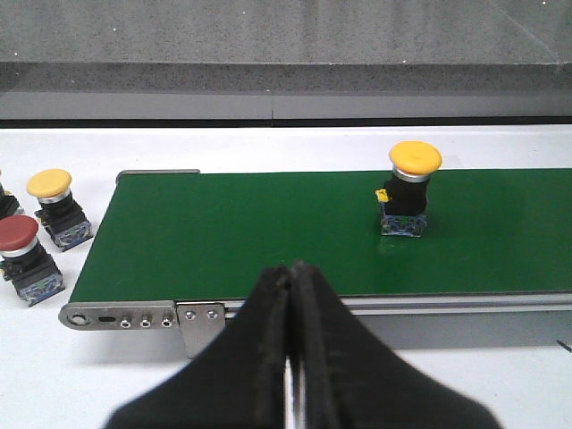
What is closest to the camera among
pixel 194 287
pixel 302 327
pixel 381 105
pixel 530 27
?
pixel 302 327

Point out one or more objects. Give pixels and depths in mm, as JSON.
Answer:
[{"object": "spare yellow button", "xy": [58, 206], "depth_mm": 410}, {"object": "spare red button", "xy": [24, 259], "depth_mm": 359}]

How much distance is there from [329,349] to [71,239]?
0.423m

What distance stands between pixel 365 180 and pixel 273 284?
33.2 centimetres

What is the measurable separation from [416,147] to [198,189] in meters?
0.196

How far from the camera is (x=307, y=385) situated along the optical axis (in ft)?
0.237

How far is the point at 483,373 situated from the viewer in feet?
1.135

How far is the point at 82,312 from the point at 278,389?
0.922 feet

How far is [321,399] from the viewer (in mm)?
66

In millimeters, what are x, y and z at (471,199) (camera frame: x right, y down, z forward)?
(168, 5, 400)

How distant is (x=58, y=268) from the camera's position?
0.392 meters

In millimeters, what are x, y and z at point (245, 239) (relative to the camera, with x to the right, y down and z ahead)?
(-34, 37, 359)

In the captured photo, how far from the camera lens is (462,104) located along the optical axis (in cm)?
61.2

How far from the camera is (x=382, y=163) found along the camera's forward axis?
1.828 feet

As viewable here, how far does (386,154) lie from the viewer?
570 mm

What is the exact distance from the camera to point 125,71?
0.559 metres

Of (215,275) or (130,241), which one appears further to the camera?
(130,241)

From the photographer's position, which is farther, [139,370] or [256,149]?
[256,149]
